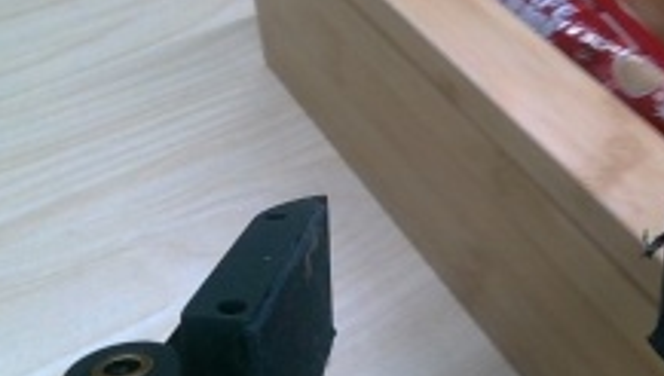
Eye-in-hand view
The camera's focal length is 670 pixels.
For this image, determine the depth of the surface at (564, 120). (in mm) 135 mm
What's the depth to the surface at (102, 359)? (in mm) 72 mm
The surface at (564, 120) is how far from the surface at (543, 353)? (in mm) 68 mm
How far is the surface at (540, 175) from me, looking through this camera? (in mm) 136 mm
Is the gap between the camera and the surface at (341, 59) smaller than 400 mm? yes
